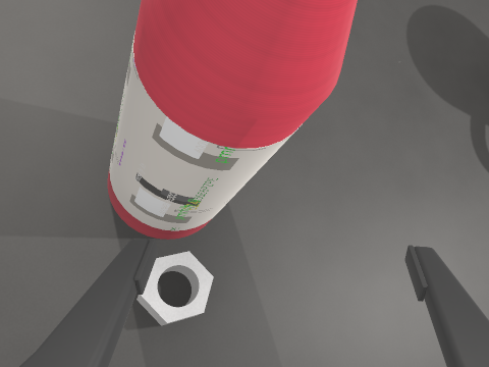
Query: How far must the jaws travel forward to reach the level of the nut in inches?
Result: about 2.0 inches
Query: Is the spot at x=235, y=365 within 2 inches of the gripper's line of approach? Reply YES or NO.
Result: NO
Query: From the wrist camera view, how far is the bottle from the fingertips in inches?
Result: about 1.6 inches
